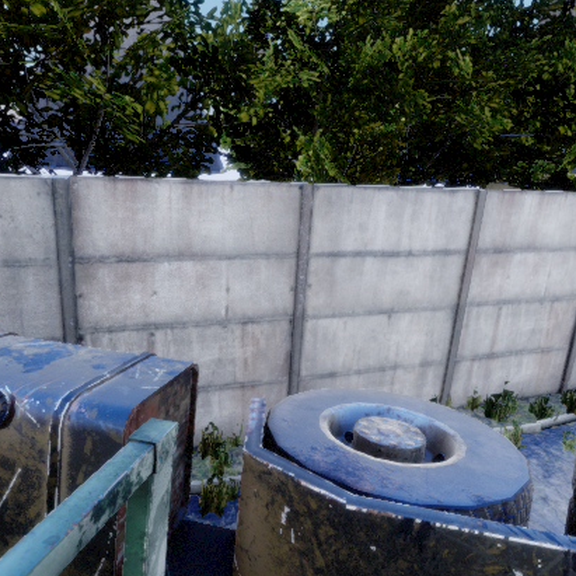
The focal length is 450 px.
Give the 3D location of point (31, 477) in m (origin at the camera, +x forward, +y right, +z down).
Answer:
(1.73, -1.00, 0.73)

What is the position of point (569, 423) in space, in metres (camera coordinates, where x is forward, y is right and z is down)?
(7.78, 4.69, 2.26)

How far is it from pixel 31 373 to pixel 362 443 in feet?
5.16

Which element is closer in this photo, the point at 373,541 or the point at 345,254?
the point at 373,541

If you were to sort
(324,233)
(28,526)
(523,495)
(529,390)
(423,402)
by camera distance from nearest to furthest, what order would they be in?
(28,526) < (523,495) < (423,402) < (324,233) < (529,390)

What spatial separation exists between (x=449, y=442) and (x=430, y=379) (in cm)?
541

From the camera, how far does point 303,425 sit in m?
2.29

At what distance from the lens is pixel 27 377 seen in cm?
191

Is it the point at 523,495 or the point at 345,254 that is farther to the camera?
the point at 345,254

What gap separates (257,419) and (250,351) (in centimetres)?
405

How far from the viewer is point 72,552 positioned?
0.88 meters

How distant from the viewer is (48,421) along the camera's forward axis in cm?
170

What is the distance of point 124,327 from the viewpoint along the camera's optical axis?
5504 millimetres

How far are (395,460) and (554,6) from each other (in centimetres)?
1482

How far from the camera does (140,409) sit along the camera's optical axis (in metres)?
1.85

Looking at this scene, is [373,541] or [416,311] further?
[416,311]

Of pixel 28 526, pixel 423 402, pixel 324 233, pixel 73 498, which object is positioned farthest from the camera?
pixel 324 233

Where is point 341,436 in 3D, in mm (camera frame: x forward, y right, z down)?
(2569, 294, 830)

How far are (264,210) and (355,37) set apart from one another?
21.9 ft

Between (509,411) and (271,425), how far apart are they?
23.1ft

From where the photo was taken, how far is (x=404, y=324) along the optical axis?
6973 mm

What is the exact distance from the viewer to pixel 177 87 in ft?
21.3

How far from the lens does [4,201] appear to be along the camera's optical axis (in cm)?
453
